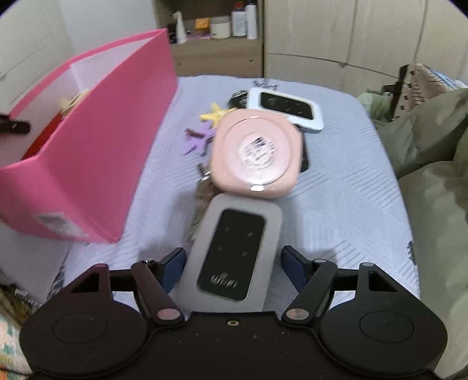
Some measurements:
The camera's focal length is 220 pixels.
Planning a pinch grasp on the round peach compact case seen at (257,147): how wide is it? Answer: 2.7 inches
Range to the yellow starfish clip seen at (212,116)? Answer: 9.8 inches
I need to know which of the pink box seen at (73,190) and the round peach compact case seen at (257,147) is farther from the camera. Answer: The round peach compact case
